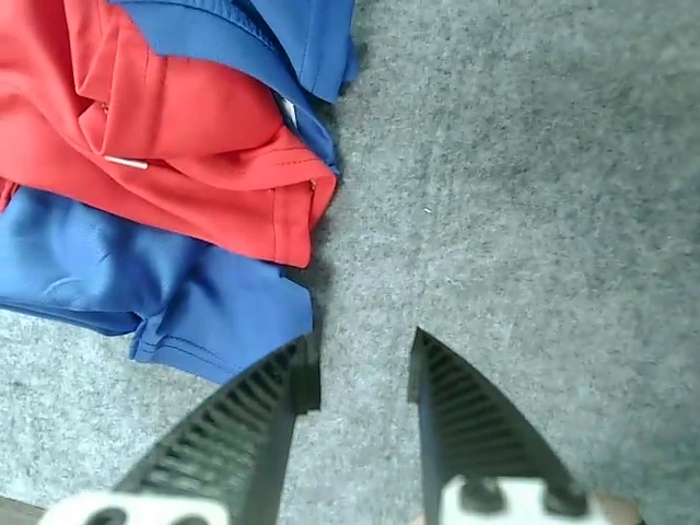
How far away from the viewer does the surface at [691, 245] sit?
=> 22.5 cm
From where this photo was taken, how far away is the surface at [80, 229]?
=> 21.5 cm
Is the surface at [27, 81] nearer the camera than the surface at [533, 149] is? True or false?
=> True
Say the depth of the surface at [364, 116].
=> 23.9 cm
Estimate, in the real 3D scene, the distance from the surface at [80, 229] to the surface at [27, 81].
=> 6.1 cm
